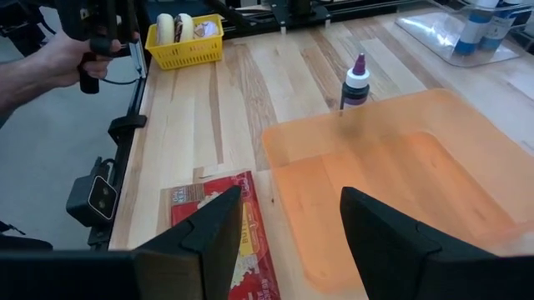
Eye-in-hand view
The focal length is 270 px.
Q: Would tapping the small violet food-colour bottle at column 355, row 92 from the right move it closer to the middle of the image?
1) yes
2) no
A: 1) yes
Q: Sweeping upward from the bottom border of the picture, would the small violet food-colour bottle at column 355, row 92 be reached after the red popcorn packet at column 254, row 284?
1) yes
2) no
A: 1) yes
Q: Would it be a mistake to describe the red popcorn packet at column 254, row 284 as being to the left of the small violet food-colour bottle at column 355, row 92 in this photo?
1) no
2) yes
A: 1) no
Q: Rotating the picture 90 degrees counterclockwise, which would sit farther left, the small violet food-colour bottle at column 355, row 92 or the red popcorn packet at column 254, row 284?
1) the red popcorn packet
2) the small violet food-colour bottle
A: 2) the small violet food-colour bottle
